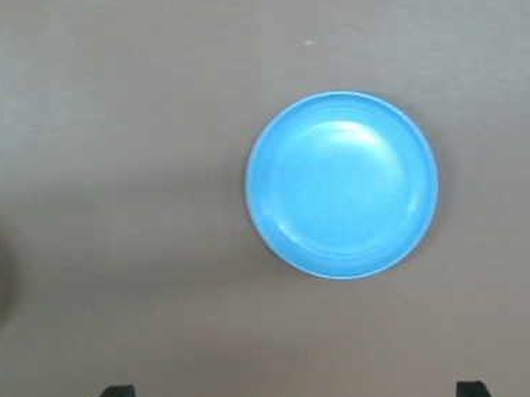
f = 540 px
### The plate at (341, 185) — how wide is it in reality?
19.9 centimetres

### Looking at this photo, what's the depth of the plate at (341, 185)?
57.1 centimetres

